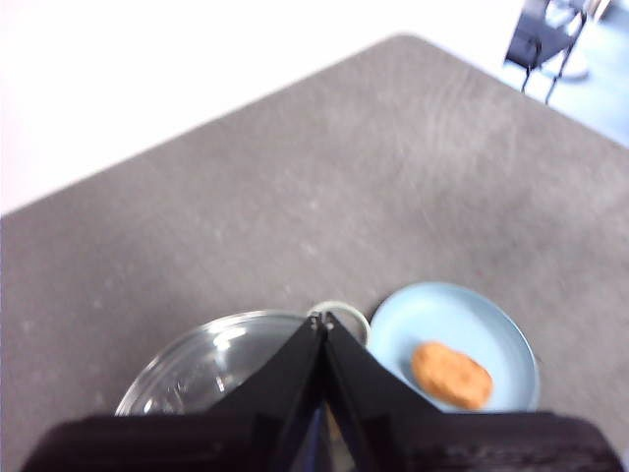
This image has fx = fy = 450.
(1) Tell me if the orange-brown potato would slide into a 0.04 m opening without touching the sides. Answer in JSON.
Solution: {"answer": false}
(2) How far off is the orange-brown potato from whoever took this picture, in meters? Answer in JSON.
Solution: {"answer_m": 0.490}
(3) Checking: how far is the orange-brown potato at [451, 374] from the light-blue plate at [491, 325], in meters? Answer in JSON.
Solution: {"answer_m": 0.125}
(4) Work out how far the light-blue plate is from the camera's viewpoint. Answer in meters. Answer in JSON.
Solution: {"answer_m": 0.581}
